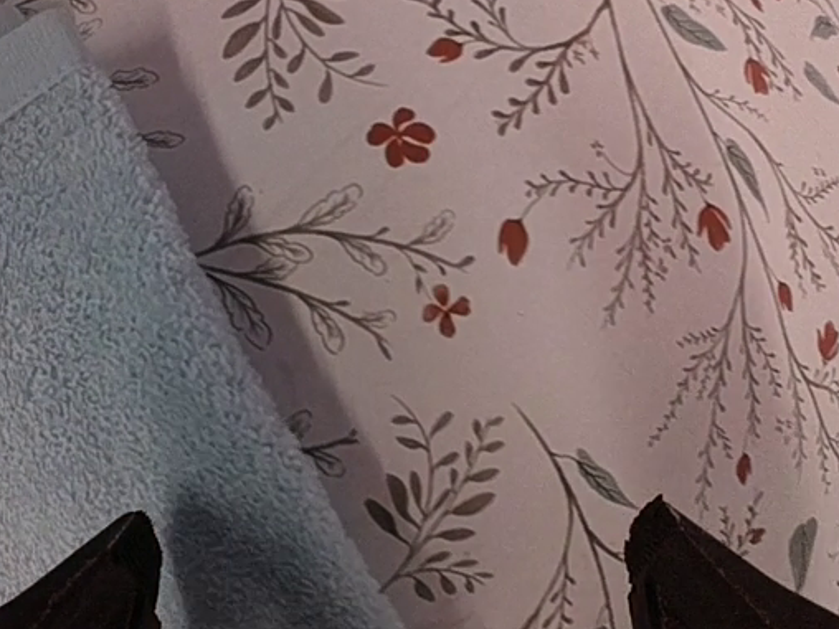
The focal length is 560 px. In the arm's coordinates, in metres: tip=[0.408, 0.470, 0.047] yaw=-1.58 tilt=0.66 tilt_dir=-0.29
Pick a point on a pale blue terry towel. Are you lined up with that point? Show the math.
Pale blue terry towel: pixel (56, 382)
Where the gripper would land, going straight down: (364, 503)
Offset right in the picture ≈ -0.067 m
Offset up in the picture ≈ 0.029 m
Picture right, in the arm's axes = (cos(yaw), sin(yaw)) = (cos(-1.58), sin(-1.58)) = (-0.009, -1.000)
Picture up, in the arm's axes = (-sin(yaw), cos(yaw)) = (1.000, -0.009)
Move = offset right × picture right + offset up × picture up = -0.067 × (-0.009, -1.000) + 0.029 × (1.000, -0.009) = (0.030, 0.067) m
Goal = tip + move = (0.408, 0.470) + (0.030, 0.067) = (0.438, 0.537) m
Distance to move = √(0.030² + 0.067²) = 0.073 m
Lined up (within 0.02 m)? 0.073 ≥ 0.02, so no
